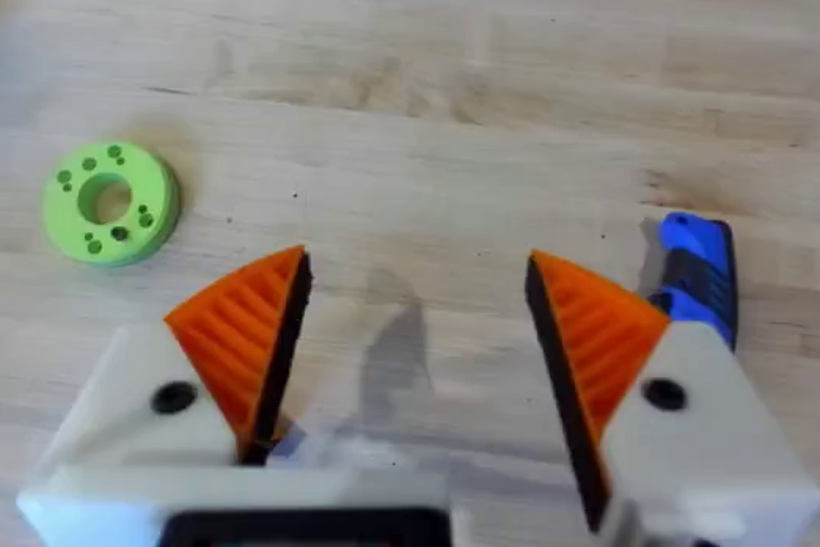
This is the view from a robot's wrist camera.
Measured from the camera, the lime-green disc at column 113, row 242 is 15.5 in away.
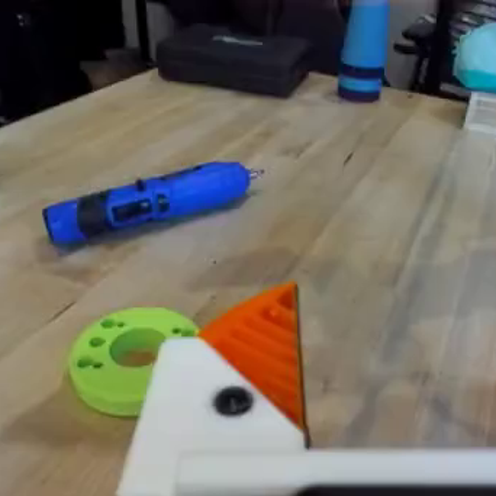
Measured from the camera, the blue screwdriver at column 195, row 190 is 20.3 in away.
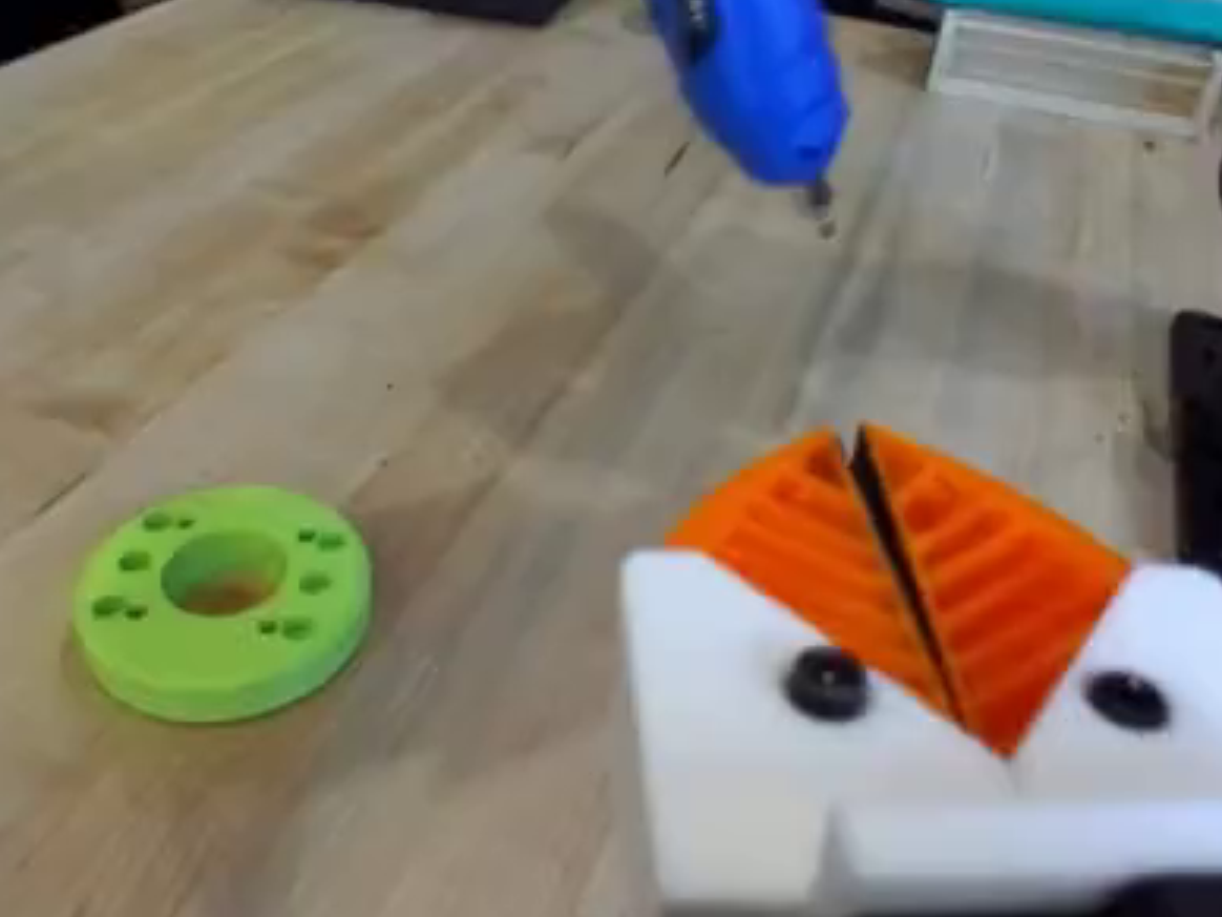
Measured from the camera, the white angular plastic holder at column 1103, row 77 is 31.0 in away.
